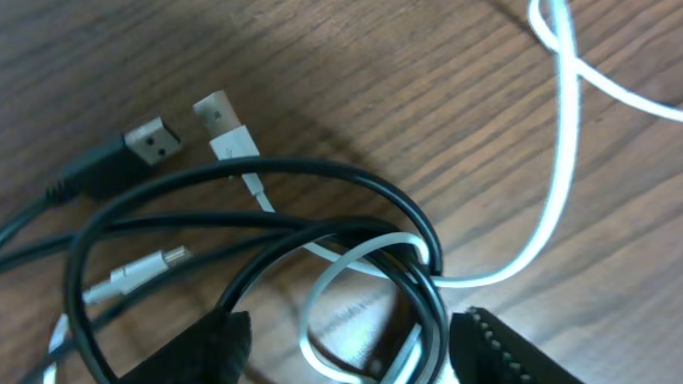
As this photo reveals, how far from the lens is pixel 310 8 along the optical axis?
5.43 inches

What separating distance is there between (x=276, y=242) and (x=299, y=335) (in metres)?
0.036

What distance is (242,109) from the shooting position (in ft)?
0.445

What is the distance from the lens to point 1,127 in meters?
0.129

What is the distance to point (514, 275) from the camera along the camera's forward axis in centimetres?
14.5

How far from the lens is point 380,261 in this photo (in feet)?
0.406

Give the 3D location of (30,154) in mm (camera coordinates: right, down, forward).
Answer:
(-103, -12, 130)

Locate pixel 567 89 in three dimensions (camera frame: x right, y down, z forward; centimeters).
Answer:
(8.7, -4.0, 14.6)

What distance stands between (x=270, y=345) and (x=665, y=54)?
18.9cm

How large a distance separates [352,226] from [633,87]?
12.6 cm

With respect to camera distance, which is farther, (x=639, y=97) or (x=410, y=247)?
(x=639, y=97)

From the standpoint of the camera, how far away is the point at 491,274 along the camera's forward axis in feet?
0.472

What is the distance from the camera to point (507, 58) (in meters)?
0.144

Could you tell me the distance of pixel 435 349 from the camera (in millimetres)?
130

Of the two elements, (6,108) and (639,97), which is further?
(639,97)

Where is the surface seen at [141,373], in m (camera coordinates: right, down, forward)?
(-0.032, 0.029, 0.063)

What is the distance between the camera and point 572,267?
0.147 m

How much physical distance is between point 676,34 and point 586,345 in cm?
12.9

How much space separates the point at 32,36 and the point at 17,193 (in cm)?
5.2
